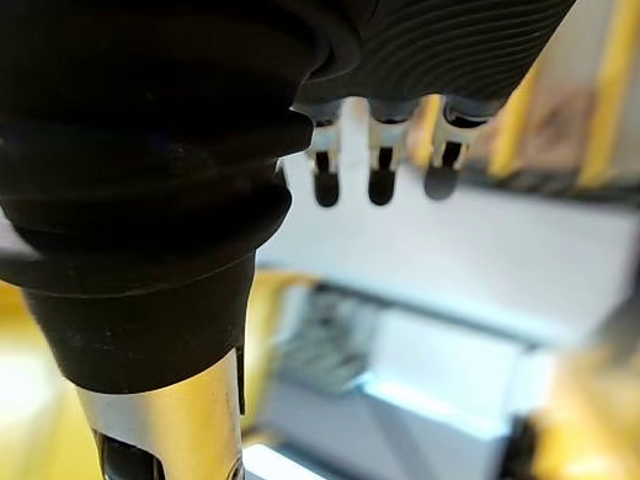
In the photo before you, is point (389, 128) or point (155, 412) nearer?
point (155, 412)

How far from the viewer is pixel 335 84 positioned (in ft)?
0.28

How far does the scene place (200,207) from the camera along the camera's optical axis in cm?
5.8

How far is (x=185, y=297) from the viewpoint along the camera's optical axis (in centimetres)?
6.4

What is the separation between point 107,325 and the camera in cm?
6.1

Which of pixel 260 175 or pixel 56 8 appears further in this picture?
pixel 260 175

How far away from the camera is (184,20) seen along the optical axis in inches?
1.66

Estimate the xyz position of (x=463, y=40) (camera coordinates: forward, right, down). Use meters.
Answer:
(0.067, 0.026, -0.036)

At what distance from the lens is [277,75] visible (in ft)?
0.18

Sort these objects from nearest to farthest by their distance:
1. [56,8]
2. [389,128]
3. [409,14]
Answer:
[56,8]
[409,14]
[389,128]

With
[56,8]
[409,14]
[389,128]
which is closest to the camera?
[56,8]

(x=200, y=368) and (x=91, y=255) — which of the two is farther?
(x=200, y=368)

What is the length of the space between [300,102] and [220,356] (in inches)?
2.62

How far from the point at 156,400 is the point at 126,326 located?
1.7 centimetres

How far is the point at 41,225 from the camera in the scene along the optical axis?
54 millimetres

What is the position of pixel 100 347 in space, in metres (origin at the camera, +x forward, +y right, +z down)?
(0.063, -0.036, 0.018)

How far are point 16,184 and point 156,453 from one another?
0.183 ft

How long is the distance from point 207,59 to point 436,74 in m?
0.05

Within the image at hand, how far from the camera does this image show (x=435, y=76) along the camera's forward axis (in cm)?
7.7

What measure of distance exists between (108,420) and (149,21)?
6.8cm

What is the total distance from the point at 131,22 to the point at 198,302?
0.04 meters

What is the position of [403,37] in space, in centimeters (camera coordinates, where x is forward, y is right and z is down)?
(6.6, 1.5, -3.6)

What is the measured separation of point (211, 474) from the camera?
3.24 inches
